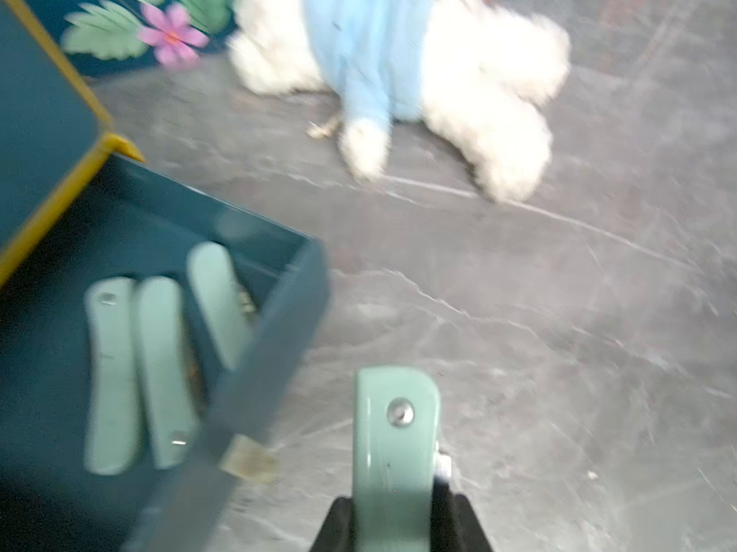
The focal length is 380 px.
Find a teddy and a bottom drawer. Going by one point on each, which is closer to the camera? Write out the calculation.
Teddy: pixel (385, 32), depth ≈ 29.8 cm
Bottom drawer: pixel (27, 546), depth ≈ 17.8 cm
Compare the depths: 17.8 < 29.8
Closer: bottom drawer
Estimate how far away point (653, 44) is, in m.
0.449
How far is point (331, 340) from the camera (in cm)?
29.9
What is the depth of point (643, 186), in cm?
37.1
